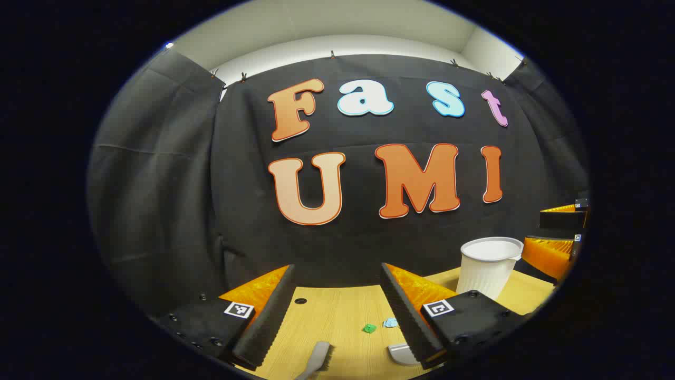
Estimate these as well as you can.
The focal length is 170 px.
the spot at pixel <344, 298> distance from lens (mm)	597
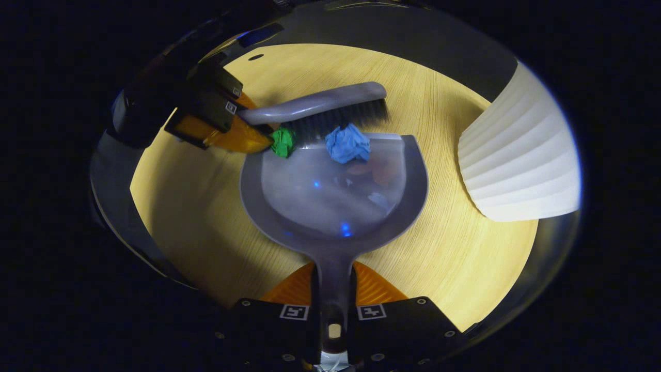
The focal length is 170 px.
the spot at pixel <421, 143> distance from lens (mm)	200
